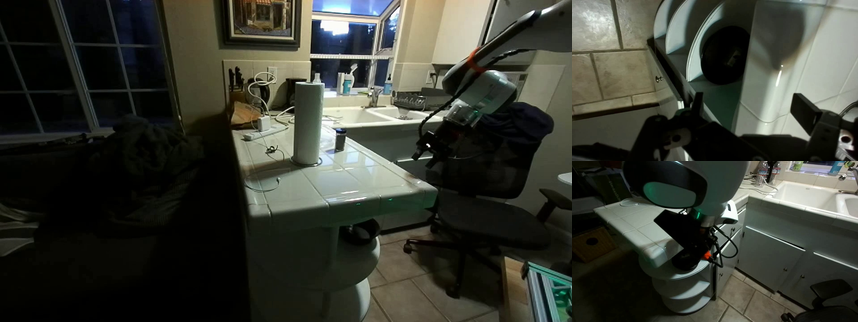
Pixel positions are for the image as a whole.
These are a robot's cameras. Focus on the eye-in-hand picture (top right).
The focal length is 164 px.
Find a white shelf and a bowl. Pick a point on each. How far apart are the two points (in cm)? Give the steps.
White shelf: at (694, 67), depth: about 50.3 cm
Bowl: at (726, 55), depth: about 50.4 cm
Gap in the image plane: about 10.2 cm
Depth gap = 50.4 - 50.3 = 0.1 cm
Distance = sqrt(gap in the image plane^2 + depth gap^2) = sqrt(10.2^2 + 0.1^2) = 10.2 cm
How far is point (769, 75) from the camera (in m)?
0.207
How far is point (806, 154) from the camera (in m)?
0.072
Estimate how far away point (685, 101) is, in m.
0.539
